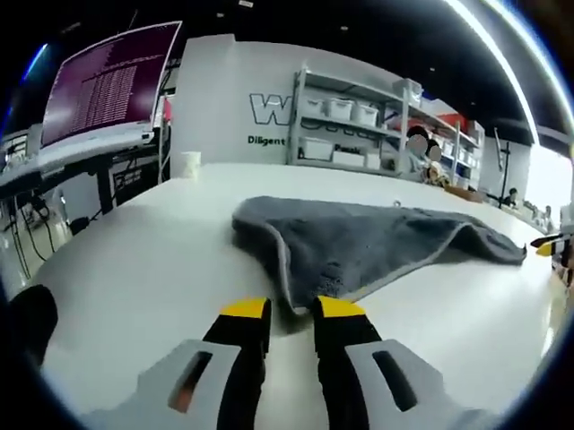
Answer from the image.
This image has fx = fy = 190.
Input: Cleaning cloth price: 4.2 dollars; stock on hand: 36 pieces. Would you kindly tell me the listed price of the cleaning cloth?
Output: 4.2 dollars.
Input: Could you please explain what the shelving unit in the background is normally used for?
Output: It is normally used for storing and organising items such as bins and boxes.
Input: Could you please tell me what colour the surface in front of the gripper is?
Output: It is white.
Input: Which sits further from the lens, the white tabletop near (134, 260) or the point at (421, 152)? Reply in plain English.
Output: The more distant is the point at (421, 152).
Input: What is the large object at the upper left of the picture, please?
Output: A screen showing text.
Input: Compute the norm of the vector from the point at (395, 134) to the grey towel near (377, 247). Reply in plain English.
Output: The distance is about 2.58 meters.
